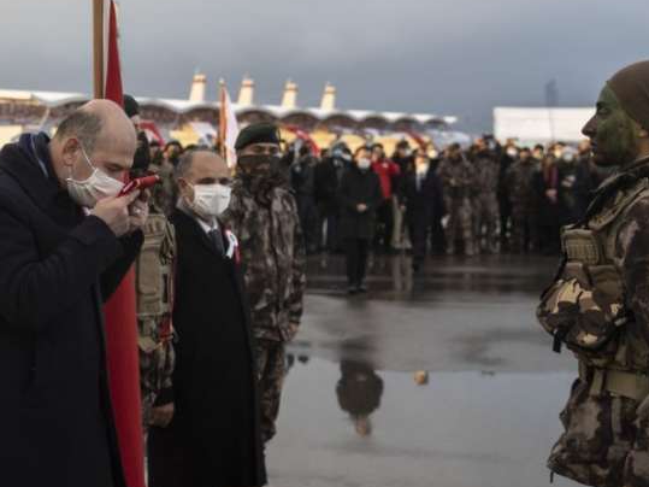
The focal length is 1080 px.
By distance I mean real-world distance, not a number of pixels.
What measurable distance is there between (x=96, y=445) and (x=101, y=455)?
34mm

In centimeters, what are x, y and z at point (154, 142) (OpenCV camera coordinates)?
(-376, -223, 2407)

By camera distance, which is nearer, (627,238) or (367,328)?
(627,238)

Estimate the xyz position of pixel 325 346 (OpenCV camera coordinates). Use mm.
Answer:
(12, 990, 10399)

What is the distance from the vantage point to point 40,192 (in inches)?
118

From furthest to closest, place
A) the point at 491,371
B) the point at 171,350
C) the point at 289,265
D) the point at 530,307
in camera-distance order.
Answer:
the point at 530,307
the point at 491,371
the point at 289,265
the point at 171,350

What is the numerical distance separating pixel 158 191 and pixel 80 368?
315cm

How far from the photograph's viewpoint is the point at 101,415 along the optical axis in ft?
10.2

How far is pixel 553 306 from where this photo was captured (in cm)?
334

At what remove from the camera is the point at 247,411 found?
190 inches

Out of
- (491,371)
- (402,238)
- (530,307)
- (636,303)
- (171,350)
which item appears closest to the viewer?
(636,303)

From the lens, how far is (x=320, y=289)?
1530 centimetres

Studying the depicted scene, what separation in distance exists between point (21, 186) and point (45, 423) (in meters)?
0.65

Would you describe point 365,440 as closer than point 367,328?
Yes

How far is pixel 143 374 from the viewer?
4.50 metres

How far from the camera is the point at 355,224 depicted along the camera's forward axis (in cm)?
1435

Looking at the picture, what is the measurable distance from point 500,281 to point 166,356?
12183 millimetres

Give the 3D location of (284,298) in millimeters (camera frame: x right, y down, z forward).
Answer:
(-216, 299, 5906)

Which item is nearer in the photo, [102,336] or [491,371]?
[102,336]

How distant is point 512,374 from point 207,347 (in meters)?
4.66

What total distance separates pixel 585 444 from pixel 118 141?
1.66 m

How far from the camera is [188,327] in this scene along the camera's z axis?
483 cm

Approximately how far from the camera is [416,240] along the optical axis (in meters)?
18.2
